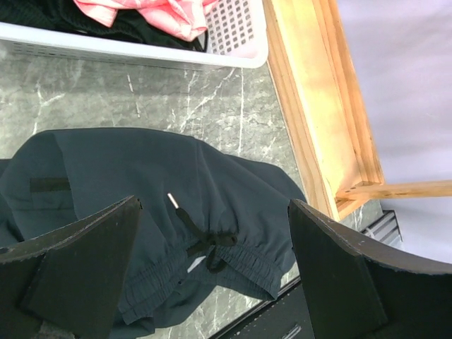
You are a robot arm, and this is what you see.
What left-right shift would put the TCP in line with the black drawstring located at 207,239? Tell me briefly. Estimate: 1.7 cm left.
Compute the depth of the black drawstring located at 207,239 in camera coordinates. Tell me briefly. Approximately 35.0 cm.
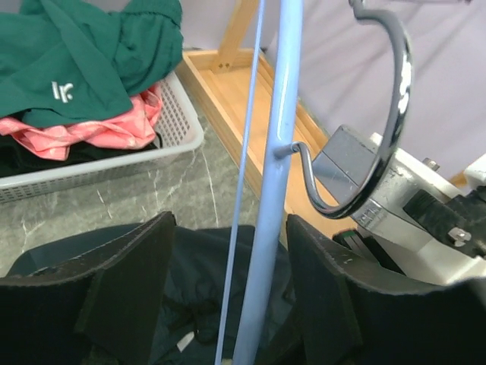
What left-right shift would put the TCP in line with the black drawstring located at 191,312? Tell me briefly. Estimate: 6.2 cm left.
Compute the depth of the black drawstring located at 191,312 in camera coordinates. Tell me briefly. Approximately 39.5 cm.
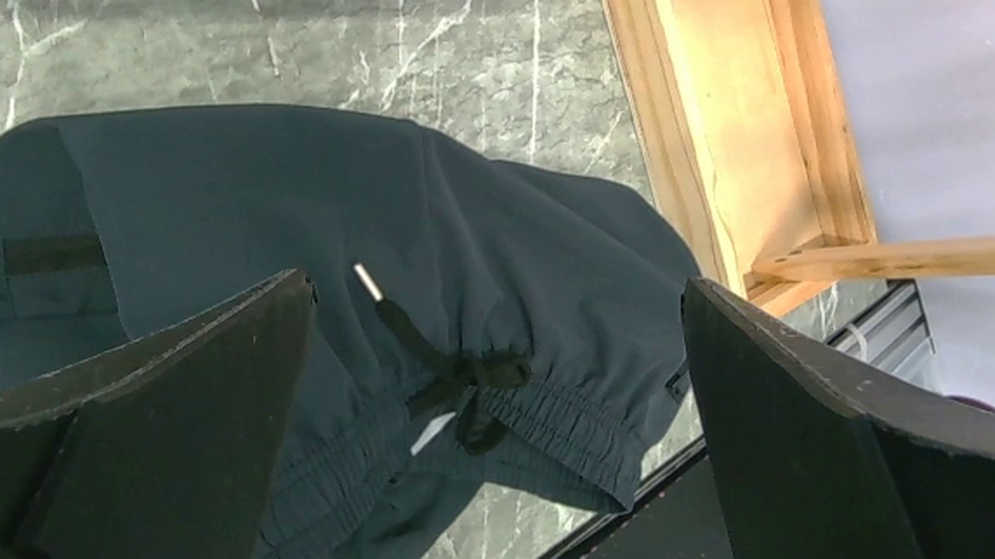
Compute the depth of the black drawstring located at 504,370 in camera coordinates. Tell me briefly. Approximately 36.2 cm.
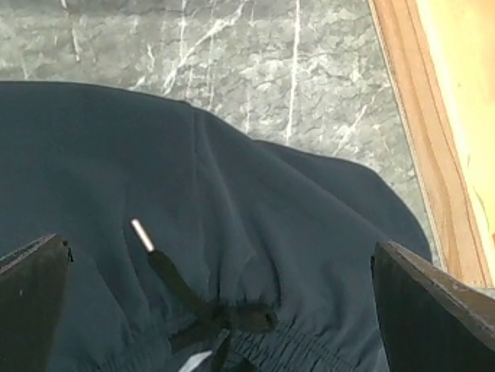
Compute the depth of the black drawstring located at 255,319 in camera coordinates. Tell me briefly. Approximately 35.4 cm.
